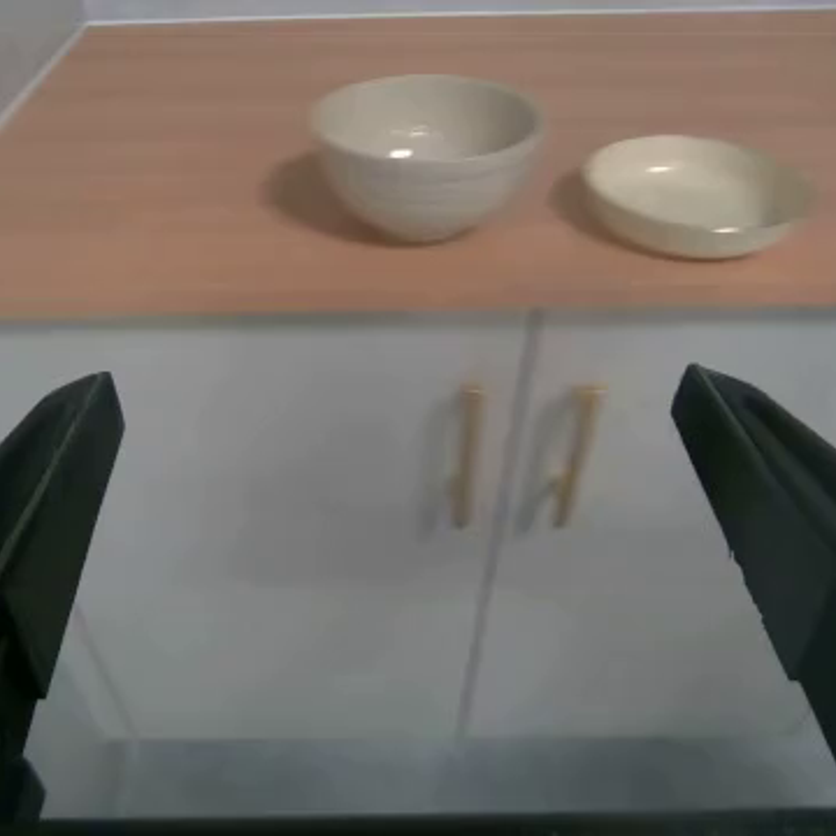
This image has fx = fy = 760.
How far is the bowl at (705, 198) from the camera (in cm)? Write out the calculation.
True size ≈ 15.2 cm
Opposite edges: (589, 184), (807, 212)
Size in the image = √((807 - 589)² + (212 - 184)²) = 220 px
Depth = focal length · true size / size in the image = 760 · 15.2 / 220 = 52.5 cm
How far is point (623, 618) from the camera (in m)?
0.726
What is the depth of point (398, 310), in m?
0.456
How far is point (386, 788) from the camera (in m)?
1.008
